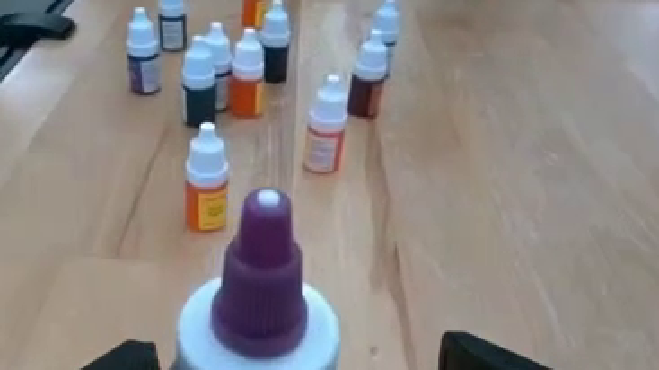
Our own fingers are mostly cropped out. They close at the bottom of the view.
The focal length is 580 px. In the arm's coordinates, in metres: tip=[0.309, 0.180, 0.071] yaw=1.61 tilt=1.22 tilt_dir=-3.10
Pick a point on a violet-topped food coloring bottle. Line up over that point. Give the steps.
Violet-topped food coloring bottle: pixel (254, 360)
Spot straight below the gripper: (303, 353)
Offset right in the picture: about -0.010 m
Offset up in the picture: about -0.013 m
Picture right, in the arm's axes = (cos(yaw), sin(yaw)) = (cos(1.61), sin(1.61)) = (-0.039, 0.999)
Picture up, in the arm's axes = (-sin(yaw), cos(yaw)) = (-0.999, -0.039)
Move = offset right * picture right + offset up * picture up = -0.010 * (-0.039, 0.999) + (-0.013) * (-0.999, -0.039) = (0.013, -0.009) m
Target = tip + move = (0.309, 0.180) + (0.013, -0.009) = (0.322, 0.171) m
Distance to move = sqrt(0.013^2 + (-0.009)^2) = 0.016 m
Lined up before moving (within 0.02 m)? 0.016 < 0.02, so yes
